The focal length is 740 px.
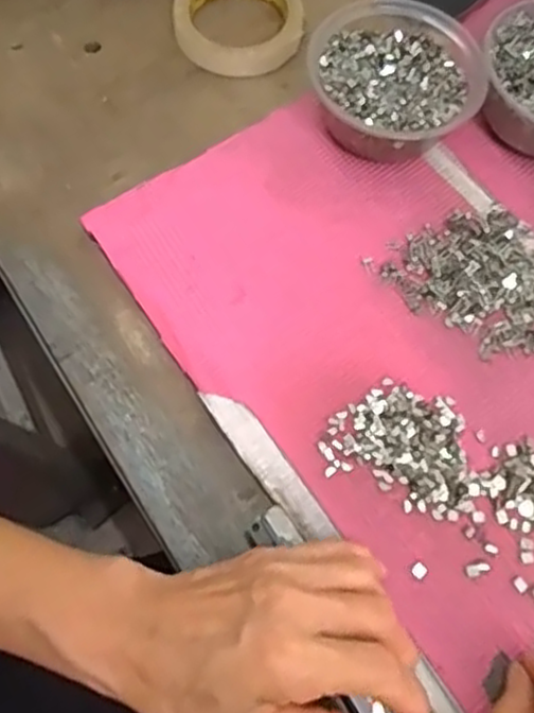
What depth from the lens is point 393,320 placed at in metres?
0.459

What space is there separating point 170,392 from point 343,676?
0.182 meters

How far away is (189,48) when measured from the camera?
20.69 inches

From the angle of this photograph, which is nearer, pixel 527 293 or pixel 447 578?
pixel 447 578

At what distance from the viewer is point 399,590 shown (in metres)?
0.410

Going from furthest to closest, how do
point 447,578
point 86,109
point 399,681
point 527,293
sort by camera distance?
point 86,109
point 527,293
point 447,578
point 399,681

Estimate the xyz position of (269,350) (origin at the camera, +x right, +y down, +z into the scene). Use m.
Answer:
(0.002, -0.005, 0.451)

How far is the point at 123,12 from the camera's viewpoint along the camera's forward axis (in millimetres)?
542

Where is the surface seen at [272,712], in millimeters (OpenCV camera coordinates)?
(3, 146, 346)

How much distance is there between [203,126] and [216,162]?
0.148ft

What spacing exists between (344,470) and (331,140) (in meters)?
0.223

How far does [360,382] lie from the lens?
17.51 inches

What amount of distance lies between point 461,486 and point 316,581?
0.113 m

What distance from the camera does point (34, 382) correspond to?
1.108m

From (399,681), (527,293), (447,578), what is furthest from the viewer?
(527,293)

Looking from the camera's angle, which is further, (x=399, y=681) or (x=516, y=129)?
(x=516, y=129)

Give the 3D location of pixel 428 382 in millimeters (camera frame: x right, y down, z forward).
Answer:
(96, 13, 445)

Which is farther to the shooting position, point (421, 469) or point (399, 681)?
point (421, 469)

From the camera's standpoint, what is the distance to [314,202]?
1.581 feet

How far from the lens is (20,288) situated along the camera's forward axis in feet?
1.527

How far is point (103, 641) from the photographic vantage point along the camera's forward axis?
0.349m

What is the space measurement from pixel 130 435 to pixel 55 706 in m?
0.241

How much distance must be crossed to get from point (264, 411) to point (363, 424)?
5.7 centimetres
